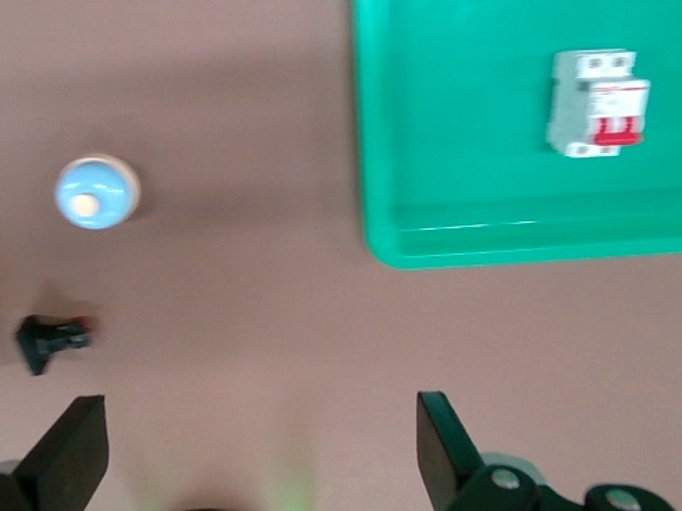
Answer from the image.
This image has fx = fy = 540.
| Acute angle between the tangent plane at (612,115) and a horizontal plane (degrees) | 5 |
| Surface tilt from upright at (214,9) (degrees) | 90 |
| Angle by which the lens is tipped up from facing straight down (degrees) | 27 |
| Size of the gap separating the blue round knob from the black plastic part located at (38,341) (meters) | 0.120 |
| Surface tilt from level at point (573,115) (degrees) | 89 |
